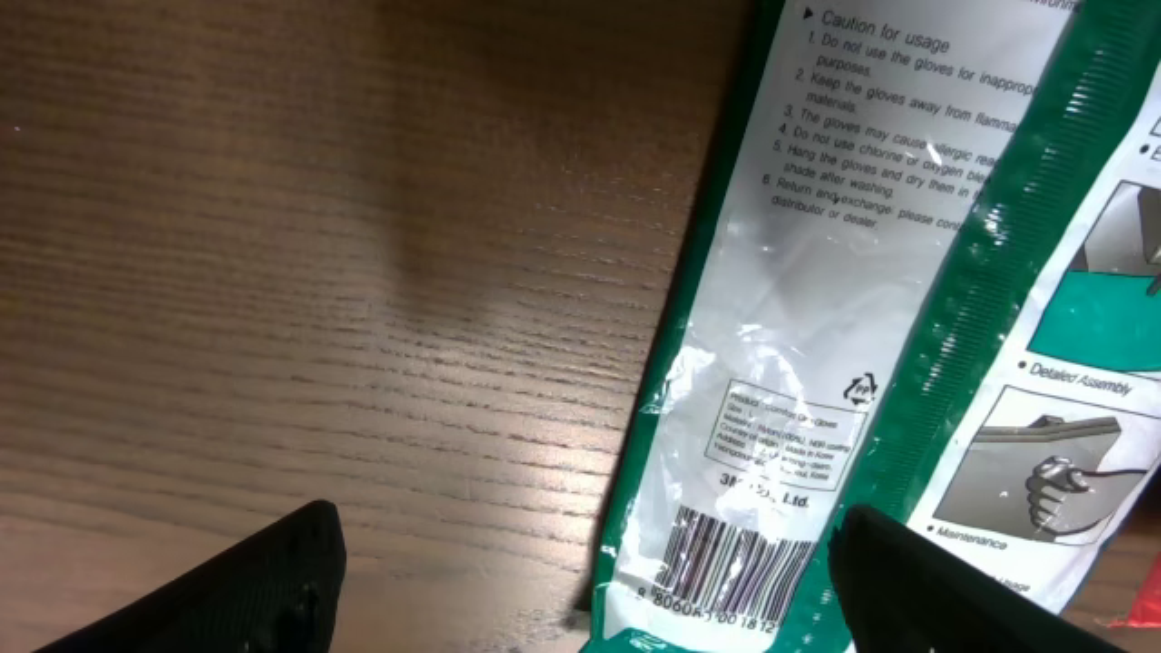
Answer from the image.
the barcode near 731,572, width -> 34 millimetres
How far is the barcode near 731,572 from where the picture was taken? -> 152 millimetres
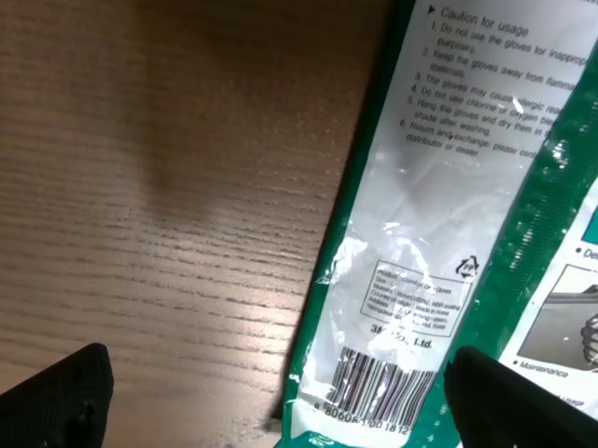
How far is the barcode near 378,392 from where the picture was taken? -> 158 millimetres
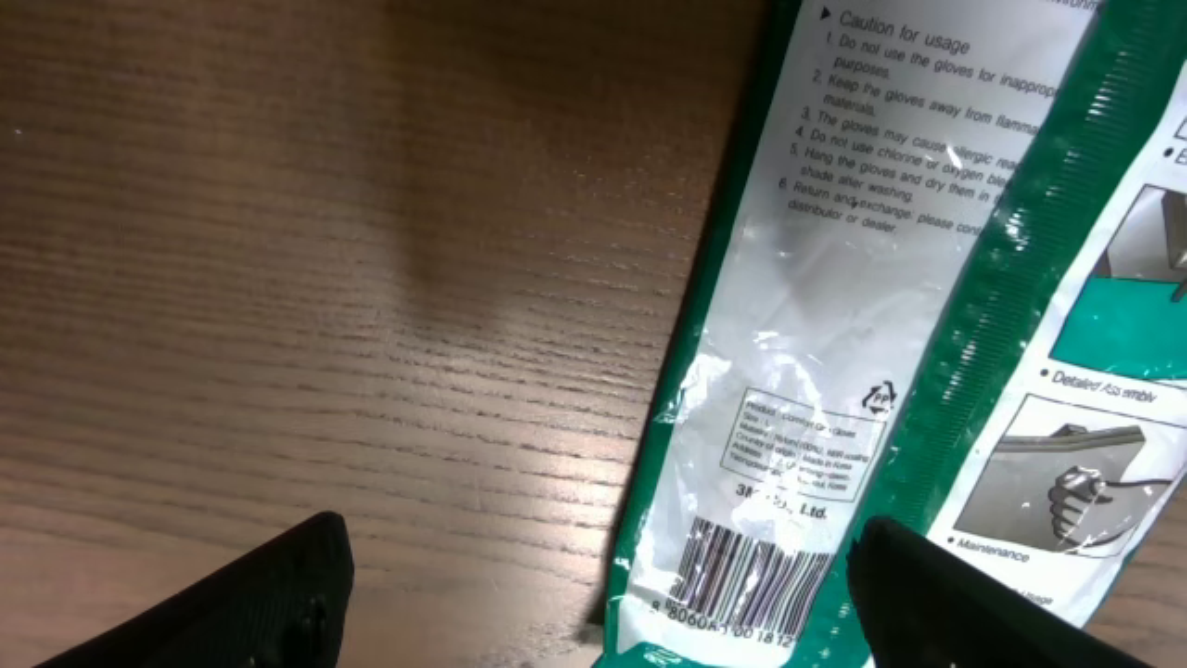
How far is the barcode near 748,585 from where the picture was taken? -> 158 millimetres
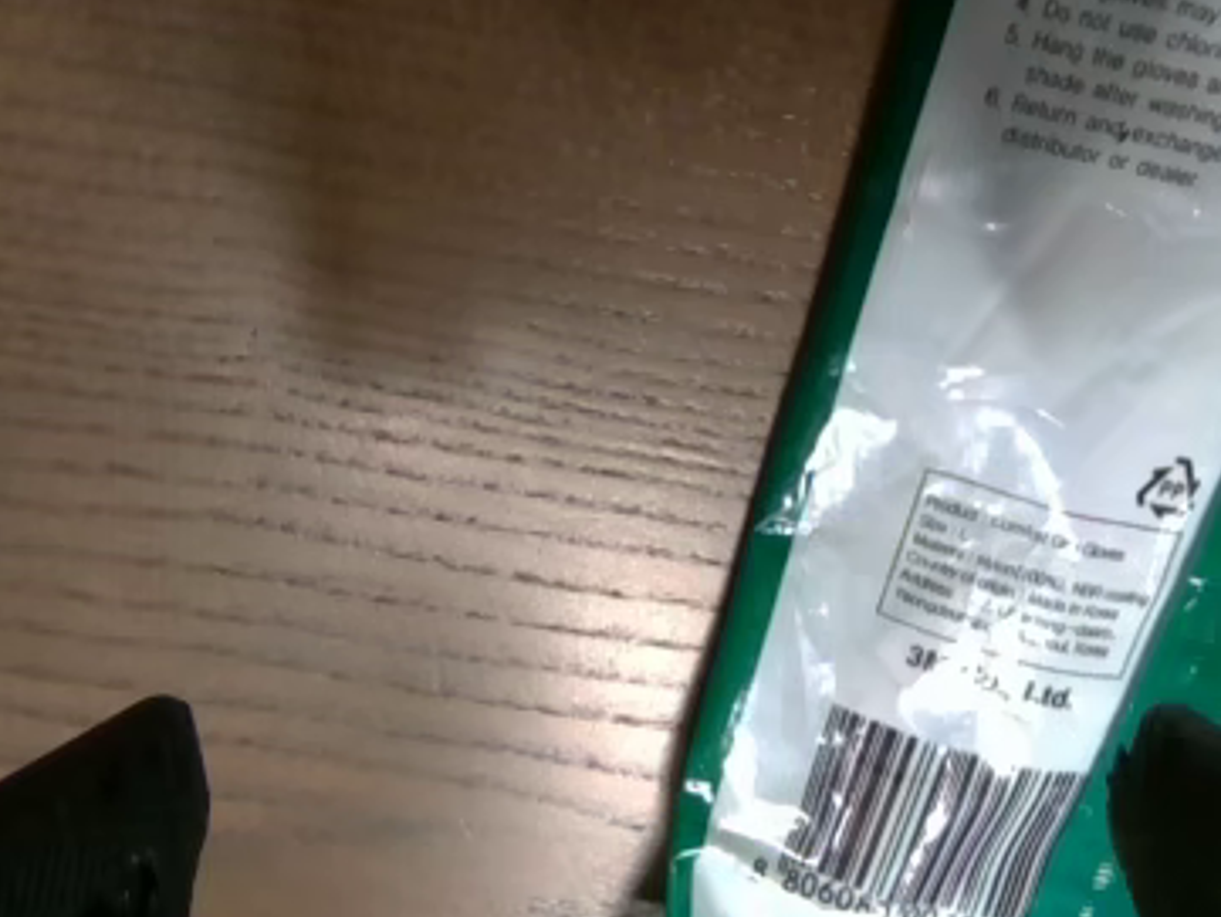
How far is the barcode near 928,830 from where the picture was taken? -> 158 millimetres
